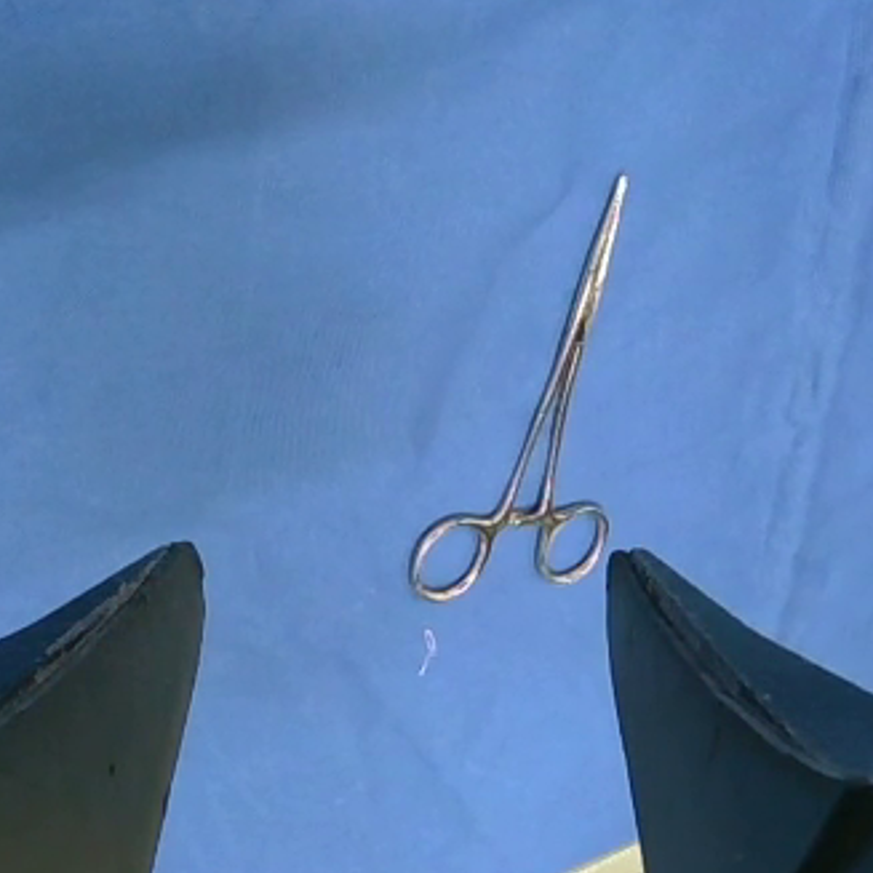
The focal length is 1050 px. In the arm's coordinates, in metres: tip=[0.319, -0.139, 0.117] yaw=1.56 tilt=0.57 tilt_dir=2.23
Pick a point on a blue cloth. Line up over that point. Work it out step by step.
Blue cloth: at (102, 180)
Where the gripper would land: (218, 311)
Gap right in the image ≈ -0.020 m
Gap up in the image ≈ 0.031 m
Image right, in the arm's axes = (cos(yaw), sin(yaw)) = (cos(1.56), sin(1.56)) = (0.011, 1.000)
Image up, in the arm's axes = (-sin(yaw), cos(yaw)) = (-1.000, 0.011)
Move = gap right × image right + gap up × image up = -0.020 × (0.011, 1.000) + 0.031 × (-1.000, 0.011) = (-0.031, -0.020) m
Target = tip + move = (0.319, -0.139) + (-0.031, -0.020) = (0.288, -0.159) m
Distance to move = √((-0.031)² + (-0.020)²) = 0.037 m
Lined up already (within 0.02 m)? 0.037 ≥ 0.02, so no
